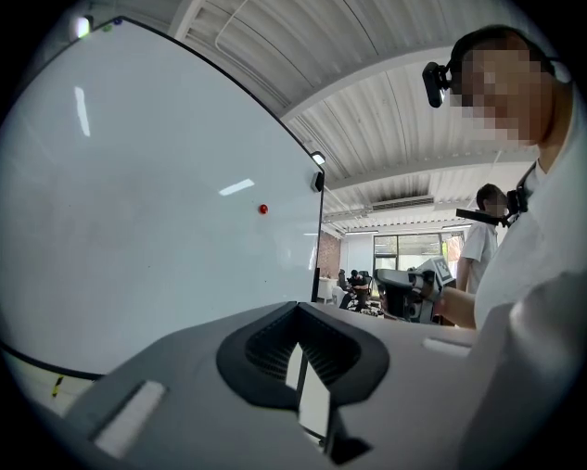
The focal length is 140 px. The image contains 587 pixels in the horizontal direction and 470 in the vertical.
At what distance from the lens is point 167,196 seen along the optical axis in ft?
0.679

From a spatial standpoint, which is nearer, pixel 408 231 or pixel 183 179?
pixel 183 179

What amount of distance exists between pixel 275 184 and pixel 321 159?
142.2 centimetres

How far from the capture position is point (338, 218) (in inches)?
138.29

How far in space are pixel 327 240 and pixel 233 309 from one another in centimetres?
389.8

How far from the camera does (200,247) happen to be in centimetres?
25.9

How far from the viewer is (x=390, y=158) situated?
1734 mm

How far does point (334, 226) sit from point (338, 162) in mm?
2164

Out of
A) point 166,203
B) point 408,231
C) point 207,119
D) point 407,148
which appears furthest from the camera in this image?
point 408,231

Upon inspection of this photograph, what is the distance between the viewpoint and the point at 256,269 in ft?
1.236

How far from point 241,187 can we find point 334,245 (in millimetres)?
4105

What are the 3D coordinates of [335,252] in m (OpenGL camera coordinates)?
(1.279, -0.544, -4.174)

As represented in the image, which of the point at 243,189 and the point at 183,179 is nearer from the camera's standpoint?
the point at 183,179

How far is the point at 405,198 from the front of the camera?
2396mm

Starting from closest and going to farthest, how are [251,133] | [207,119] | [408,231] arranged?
[207,119], [251,133], [408,231]

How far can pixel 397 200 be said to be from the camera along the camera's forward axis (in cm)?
250.9

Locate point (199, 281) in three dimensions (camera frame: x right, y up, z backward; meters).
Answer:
(-0.196, -0.098, -0.255)

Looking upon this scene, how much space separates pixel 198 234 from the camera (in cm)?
25.7

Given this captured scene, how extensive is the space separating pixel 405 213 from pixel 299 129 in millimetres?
2786

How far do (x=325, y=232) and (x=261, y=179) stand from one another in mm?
3764

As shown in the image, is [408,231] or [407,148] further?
[408,231]

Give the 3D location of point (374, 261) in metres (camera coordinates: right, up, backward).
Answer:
(2.402, -0.809, -3.799)

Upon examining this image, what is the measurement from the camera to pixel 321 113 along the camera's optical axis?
1.339 meters
